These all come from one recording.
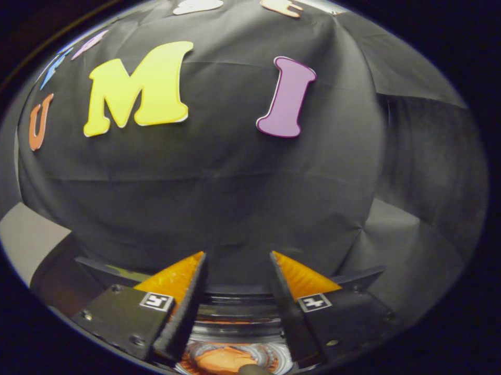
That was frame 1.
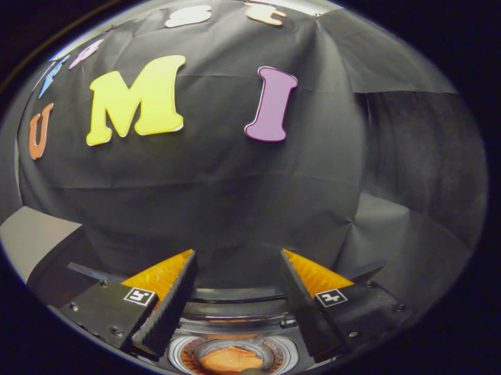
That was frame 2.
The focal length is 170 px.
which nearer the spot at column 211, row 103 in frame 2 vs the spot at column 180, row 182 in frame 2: spot at column 211, row 103 in frame 2
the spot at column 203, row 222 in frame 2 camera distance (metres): 0.552
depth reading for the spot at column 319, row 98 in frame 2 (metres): 0.463
